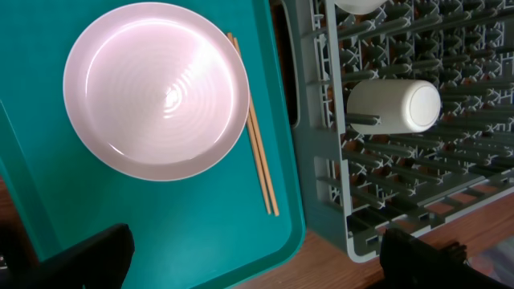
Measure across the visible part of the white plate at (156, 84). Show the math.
Actual size ≈ 18.6 cm
Opposite edges: (63, 91), (248, 91)
Apparent size = 248 - 63 = 185 px
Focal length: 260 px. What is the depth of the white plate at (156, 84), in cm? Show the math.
Distance from the camera = focal length · actual size / apparent size = 260 · 18.6 / 185 = 26.1 cm
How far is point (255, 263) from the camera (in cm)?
36.5
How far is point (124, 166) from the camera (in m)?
0.278
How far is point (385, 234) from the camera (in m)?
0.094
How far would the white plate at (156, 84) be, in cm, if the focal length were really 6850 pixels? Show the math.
Distance from the camera = focal length · actual size / apparent size = 6850 · 18.6 / 185 = 688.7 cm
